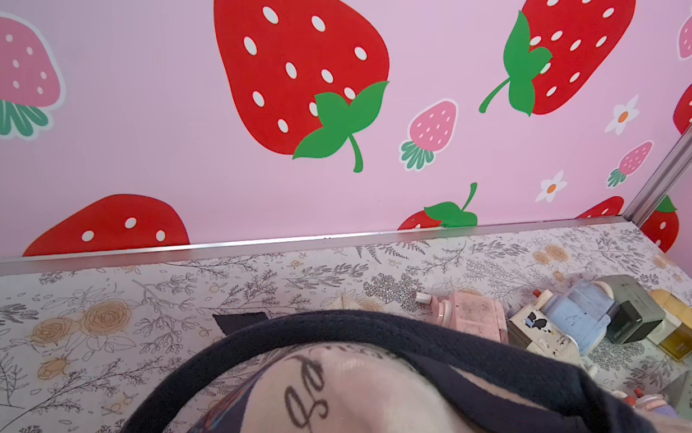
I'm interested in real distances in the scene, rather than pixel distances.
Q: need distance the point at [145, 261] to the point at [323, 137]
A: 23.7 centimeters
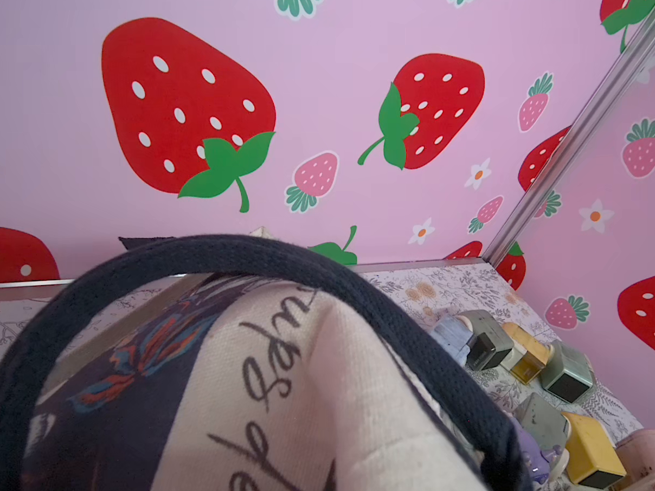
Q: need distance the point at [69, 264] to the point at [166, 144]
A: 17.6 centimeters
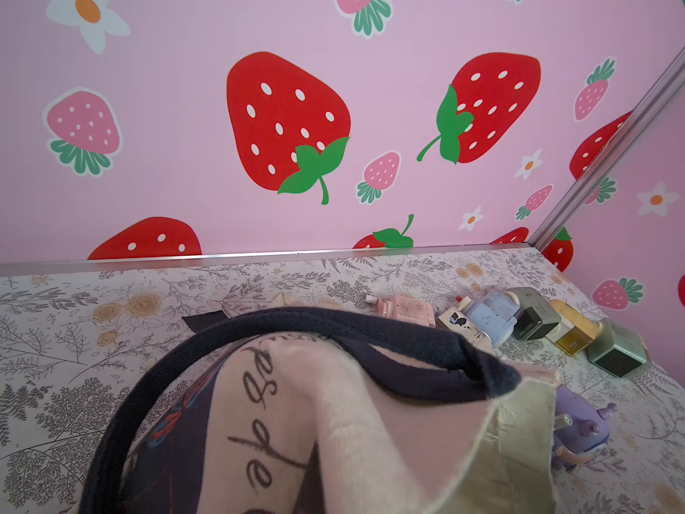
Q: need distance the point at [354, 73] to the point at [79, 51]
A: 29.0 centimeters
